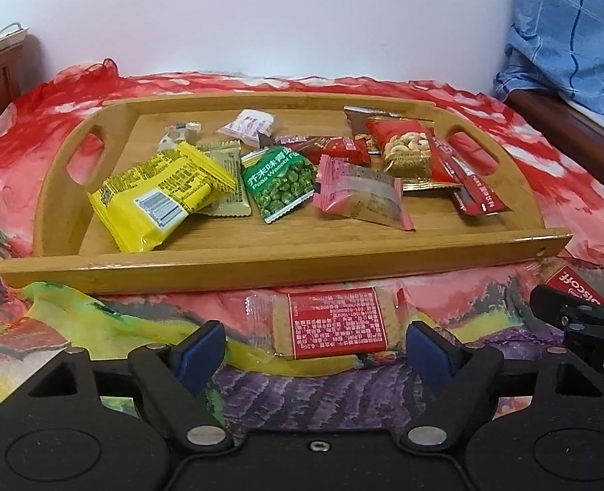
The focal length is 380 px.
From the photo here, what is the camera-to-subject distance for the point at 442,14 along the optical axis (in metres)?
0.58

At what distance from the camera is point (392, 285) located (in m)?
0.21

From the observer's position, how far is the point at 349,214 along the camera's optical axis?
238 millimetres

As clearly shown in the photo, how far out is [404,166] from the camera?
0.862 feet

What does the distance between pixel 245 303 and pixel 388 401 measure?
0.09 metres

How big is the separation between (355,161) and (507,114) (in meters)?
0.46

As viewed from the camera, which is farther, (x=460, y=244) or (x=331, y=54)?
(x=331, y=54)

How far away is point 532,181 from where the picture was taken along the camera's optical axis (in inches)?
13.12

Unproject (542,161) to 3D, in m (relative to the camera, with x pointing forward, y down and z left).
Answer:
(0.395, -0.105, -0.300)

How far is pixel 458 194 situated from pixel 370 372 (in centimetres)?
15.5

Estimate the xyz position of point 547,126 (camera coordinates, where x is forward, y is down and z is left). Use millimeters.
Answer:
(518, -201, -416)

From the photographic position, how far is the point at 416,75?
2.168 ft

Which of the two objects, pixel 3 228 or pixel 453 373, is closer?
pixel 453 373

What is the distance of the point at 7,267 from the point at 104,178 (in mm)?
113

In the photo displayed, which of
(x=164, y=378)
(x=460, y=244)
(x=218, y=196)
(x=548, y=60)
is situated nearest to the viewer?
(x=164, y=378)

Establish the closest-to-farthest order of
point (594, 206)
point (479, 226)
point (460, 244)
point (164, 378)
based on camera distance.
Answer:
point (164, 378) → point (460, 244) → point (479, 226) → point (594, 206)

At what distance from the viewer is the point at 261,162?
0.26 m

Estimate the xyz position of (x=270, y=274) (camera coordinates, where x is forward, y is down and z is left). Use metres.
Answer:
(0.194, 0.015, 0.016)

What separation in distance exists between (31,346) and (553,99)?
2.794ft

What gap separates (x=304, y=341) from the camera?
7.00 inches

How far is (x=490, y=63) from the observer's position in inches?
25.48

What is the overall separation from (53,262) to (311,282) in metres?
0.14

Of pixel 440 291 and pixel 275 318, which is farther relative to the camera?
pixel 440 291
